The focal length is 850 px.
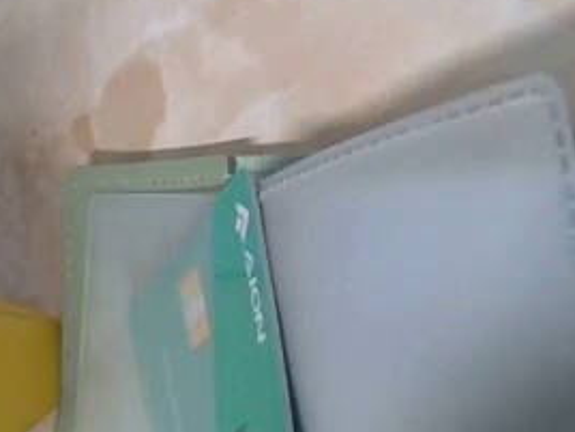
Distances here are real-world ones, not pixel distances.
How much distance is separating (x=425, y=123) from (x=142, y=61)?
0.245 ft

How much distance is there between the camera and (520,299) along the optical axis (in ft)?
0.266

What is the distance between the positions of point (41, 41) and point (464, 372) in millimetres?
139

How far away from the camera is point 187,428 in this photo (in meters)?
0.134

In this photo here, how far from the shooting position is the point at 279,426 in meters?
0.107

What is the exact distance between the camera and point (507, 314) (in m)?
0.082

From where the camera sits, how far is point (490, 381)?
8.4 centimetres

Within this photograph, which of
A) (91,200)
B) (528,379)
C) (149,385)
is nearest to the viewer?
(528,379)

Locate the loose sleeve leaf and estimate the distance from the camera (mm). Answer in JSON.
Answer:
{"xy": [440, 362], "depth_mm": 89}

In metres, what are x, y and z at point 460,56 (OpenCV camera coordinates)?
(0.019, -0.017, 0.094)

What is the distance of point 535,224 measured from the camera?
0.080 m

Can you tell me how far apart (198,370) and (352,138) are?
0.162 feet

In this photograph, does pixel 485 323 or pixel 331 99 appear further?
pixel 331 99

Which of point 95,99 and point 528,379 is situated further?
point 95,99

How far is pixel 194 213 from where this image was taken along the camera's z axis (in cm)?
13.5

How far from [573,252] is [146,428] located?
92 millimetres

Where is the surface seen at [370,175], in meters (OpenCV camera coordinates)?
(0.010, -0.005, 0.099)

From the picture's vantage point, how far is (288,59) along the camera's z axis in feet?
0.391
